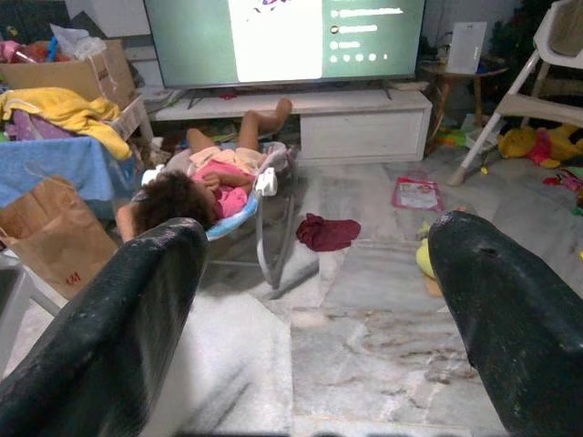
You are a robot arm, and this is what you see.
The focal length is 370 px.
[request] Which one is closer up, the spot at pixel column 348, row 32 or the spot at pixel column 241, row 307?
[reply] The spot at pixel column 241, row 307 is nearer.
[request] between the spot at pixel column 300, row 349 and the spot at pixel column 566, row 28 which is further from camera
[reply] I think the spot at pixel column 566, row 28.
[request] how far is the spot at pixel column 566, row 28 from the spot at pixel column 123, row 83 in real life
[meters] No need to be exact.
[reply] 1.6 m or so.
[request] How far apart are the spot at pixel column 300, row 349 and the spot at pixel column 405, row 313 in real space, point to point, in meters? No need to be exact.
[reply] Somewhere around 0.3 m.
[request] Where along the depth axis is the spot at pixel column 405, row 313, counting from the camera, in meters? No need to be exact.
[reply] I'd say 1.0 m.
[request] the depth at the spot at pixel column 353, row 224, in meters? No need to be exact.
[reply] Close to 1.3 m.
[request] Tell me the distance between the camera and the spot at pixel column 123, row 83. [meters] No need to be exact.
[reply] Depth: 1.3 m.
